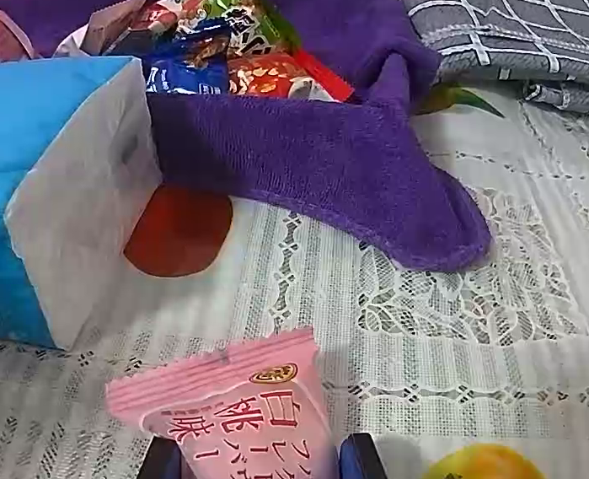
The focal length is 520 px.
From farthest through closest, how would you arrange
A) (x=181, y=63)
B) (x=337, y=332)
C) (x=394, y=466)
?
1. (x=181, y=63)
2. (x=337, y=332)
3. (x=394, y=466)

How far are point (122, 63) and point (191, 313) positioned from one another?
8.7 centimetres

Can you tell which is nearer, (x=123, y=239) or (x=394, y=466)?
(x=394, y=466)

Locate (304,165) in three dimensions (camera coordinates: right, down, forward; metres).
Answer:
(0.004, -0.026, 0.184)

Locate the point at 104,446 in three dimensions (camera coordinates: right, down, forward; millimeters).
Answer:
(-50, 53, 121)

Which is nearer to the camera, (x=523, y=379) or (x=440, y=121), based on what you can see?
(x=523, y=379)

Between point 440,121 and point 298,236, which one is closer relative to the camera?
point 298,236

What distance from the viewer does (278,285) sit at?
6.50 inches

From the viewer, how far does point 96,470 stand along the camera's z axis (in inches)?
4.55

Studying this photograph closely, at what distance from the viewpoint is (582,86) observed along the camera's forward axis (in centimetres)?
26.5

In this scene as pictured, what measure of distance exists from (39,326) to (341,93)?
158 mm

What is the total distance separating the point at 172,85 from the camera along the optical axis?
0.208 metres

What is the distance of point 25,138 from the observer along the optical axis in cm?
12.5

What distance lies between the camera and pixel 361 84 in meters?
0.239

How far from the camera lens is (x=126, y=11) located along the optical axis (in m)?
0.258

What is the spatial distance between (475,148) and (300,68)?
8.8cm

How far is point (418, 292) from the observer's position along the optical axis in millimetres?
164

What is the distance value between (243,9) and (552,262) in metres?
0.184

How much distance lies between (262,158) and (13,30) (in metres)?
0.167

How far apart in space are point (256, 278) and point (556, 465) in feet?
0.354

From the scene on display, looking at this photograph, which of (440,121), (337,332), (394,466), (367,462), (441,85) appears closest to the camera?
(367,462)

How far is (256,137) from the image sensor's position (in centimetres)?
18.6

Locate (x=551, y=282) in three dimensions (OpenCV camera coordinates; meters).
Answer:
(0.092, 0.012, 0.170)
